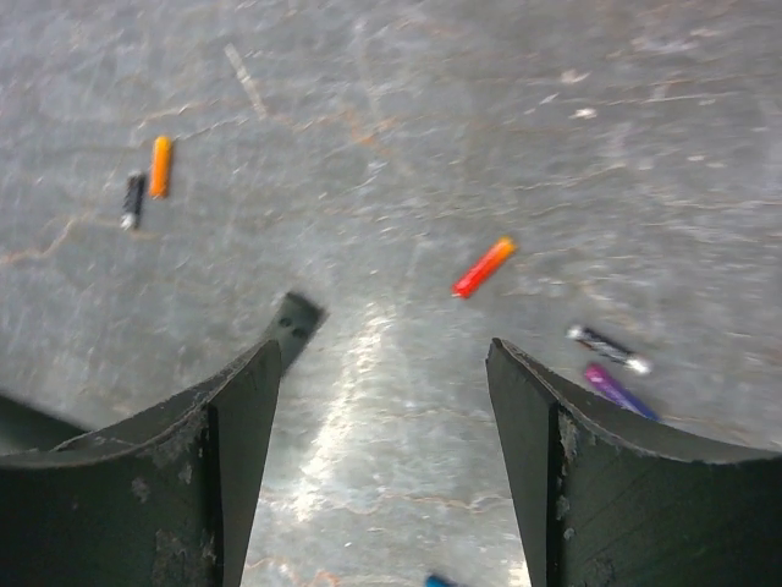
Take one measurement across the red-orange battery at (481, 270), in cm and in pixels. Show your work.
True size: about 4.5 cm
Edges: (456, 296), (512, 240)
Size in pixels = sqrt((512 - 456)^2 + (296 - 240)^2) = 79 px
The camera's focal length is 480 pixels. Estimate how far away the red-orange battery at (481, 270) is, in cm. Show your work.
Depth = focal length * true size / size in pixels = 480 * 4.5 / 79 = 27.3 cm
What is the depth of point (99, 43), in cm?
38.0
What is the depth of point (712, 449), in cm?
6.9
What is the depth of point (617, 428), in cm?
8.1
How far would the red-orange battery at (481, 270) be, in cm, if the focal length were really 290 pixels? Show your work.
Depth = focal length * true size / size in pixels = 290 * 4.5 / 79 = 16.5 cm
